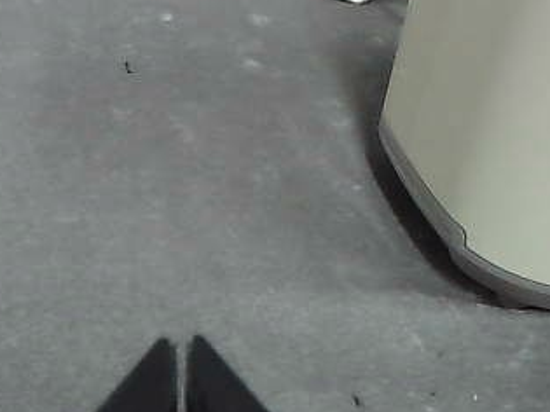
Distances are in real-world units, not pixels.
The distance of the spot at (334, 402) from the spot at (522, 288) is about 9.0 cm.
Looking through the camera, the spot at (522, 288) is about 31.8 cm away.
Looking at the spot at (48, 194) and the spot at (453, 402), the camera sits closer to the spot at (453, 402).
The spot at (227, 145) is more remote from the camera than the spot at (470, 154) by 10.0 cm.
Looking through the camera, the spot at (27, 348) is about 28.0 cm away.
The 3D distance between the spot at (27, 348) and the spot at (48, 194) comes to 9.6 cm.
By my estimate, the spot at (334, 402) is 28.2 cm from the camera.
